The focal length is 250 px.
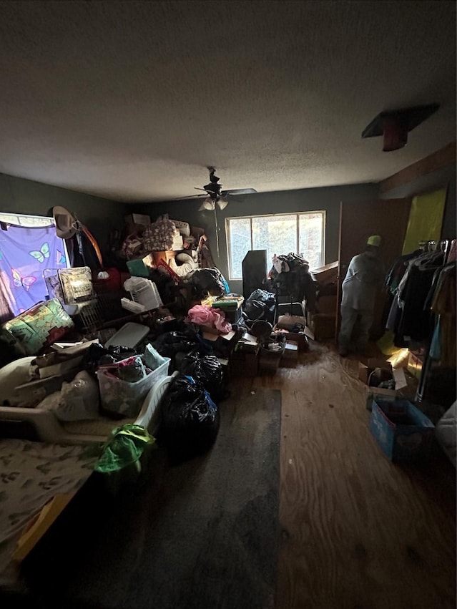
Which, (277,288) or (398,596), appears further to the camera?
(277,288)

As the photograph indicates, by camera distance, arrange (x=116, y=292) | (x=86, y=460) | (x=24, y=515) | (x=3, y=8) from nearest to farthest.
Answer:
(x=3, y=8) → (x=24, y=515) → (x=86, y=460) → (x=116, y=292)

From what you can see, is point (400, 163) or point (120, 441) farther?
point (400, 163)

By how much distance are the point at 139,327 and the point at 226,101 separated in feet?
8.00

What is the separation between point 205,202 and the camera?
9.80ft

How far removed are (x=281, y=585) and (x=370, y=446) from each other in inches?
41.7

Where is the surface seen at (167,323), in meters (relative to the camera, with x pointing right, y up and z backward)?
(-0.74, -0.23, -2.96)

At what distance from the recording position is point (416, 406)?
1.82m

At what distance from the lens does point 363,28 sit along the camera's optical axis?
91cm

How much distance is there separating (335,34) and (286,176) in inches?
96.1

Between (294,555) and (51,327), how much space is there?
279 centimetres

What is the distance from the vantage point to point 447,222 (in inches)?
93.6

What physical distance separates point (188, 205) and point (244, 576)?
4772 mm

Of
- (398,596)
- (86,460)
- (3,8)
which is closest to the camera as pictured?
(3,8)

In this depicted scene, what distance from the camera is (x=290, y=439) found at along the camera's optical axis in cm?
187

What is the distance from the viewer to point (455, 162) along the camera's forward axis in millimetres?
2219

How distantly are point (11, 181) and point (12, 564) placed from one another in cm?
323

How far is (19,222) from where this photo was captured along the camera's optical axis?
8.87 ft

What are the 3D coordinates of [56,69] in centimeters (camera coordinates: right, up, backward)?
(-75, 103, -107)

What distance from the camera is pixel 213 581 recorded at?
1.09 meters

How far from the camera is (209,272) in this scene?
3.73 m

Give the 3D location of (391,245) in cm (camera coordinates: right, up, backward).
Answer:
(215, 77, -324)

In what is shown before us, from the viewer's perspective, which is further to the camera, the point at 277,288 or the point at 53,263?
the point at 277,288
